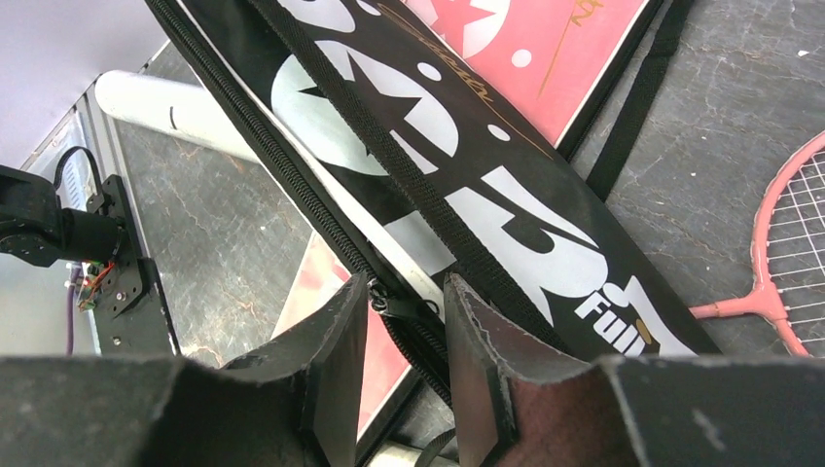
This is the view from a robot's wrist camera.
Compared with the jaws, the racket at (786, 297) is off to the right.
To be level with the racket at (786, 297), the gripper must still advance 4.2 cm.
